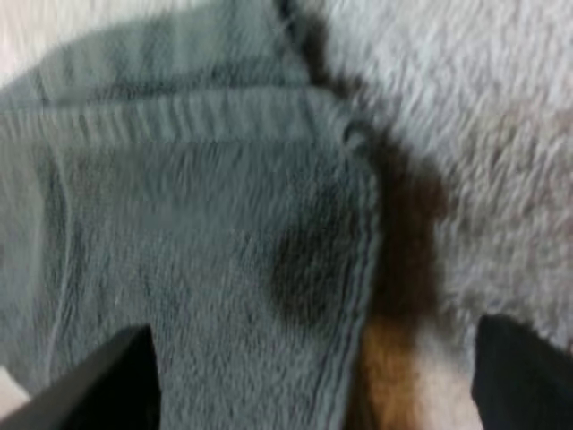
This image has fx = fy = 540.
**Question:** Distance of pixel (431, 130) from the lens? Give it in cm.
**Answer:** The camera is 12.6 cm from pixel (431, 130).

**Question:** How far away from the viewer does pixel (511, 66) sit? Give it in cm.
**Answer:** About 11.2 cm.

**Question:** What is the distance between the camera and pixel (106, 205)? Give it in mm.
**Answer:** It's roughly 175 mm from the lens.

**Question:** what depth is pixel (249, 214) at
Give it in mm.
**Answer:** 162 mm.

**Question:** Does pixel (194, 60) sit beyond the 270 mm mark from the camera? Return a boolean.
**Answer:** false

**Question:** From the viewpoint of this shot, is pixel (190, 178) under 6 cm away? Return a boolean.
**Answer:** false

